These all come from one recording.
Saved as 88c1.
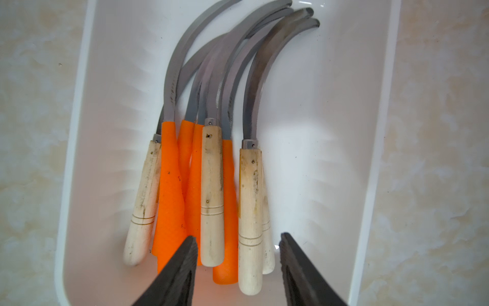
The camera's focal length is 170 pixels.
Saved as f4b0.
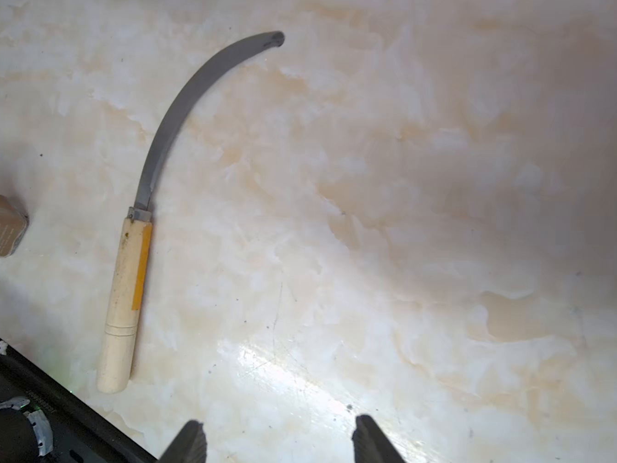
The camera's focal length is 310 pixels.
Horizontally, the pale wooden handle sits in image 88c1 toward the left.
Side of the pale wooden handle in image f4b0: left.
